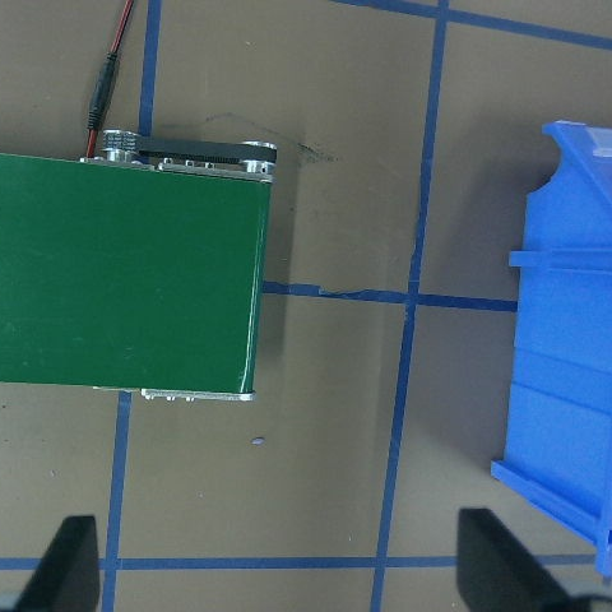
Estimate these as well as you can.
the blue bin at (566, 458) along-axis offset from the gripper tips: 29 cm
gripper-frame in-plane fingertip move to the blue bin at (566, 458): 25 cm to the right, 9 cm down
